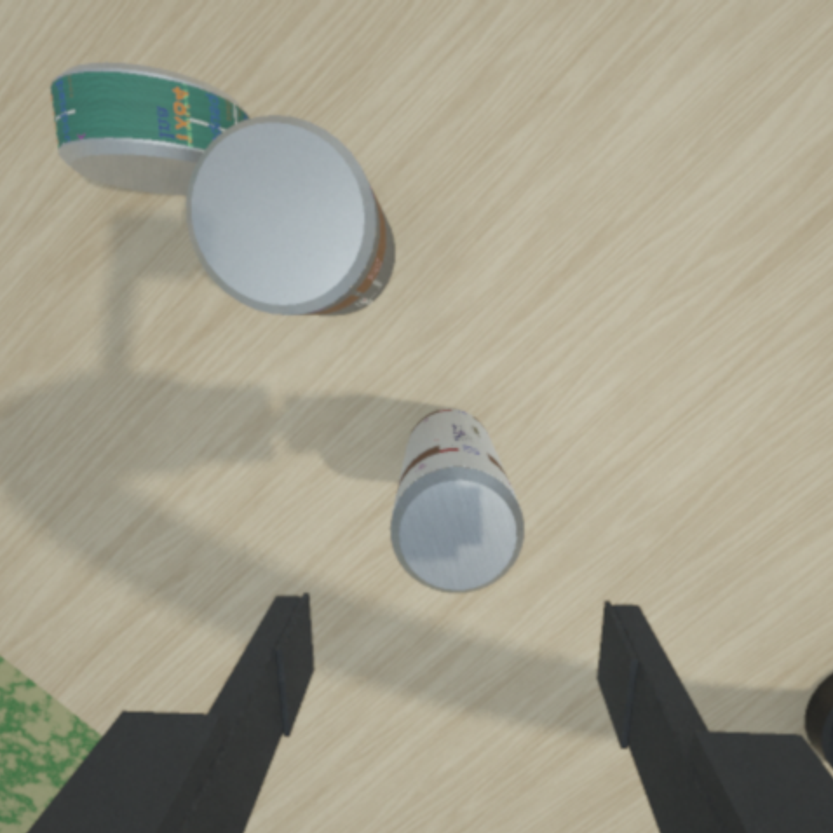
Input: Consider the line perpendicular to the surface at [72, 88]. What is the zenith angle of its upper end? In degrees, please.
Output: Approx. 21°.
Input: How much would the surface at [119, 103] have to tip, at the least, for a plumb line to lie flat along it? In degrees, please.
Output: Approx. 84°.
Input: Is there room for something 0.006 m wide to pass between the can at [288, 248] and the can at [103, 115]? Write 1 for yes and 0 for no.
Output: 1
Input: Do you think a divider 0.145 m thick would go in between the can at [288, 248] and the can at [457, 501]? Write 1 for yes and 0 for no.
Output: 0
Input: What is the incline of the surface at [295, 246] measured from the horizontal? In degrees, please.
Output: Approx. 0°.
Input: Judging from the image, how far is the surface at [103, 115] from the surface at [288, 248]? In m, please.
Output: Approx. 0.101 m.
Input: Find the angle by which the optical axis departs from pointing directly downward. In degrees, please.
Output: Approx. 11°.
